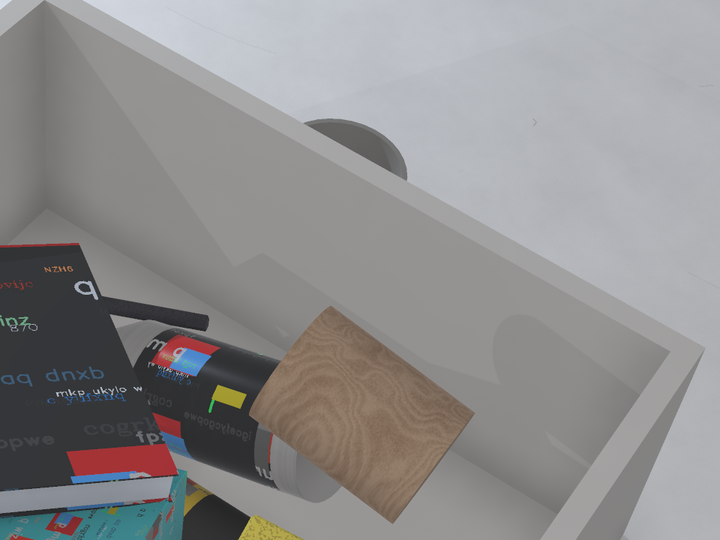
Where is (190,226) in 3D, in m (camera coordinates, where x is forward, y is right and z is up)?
(1.034, -0.095, 0.024)

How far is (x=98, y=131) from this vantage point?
102.6 centimetres

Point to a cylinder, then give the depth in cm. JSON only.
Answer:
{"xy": [360, 412], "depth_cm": 81.9}

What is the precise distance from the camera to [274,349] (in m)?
1.060

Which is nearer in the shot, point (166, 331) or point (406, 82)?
point (166, 331)

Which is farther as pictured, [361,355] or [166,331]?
[166,331]

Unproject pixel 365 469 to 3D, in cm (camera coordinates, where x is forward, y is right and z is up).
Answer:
(82.2, 0.2, -8.8)

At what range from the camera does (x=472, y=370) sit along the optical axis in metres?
0.974

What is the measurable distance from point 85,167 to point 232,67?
18.1cm

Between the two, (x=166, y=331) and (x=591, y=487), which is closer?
(x=591, y=487)

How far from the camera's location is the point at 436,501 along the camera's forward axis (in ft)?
3.308

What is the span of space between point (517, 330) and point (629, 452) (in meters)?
0.116

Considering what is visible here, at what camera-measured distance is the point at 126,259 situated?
1089mm

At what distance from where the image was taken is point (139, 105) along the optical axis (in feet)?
3.248

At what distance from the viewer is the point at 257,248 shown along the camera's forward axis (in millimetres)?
1012

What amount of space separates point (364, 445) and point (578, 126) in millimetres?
448

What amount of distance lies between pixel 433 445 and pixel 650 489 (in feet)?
0.843

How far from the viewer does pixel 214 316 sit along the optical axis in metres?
1.070
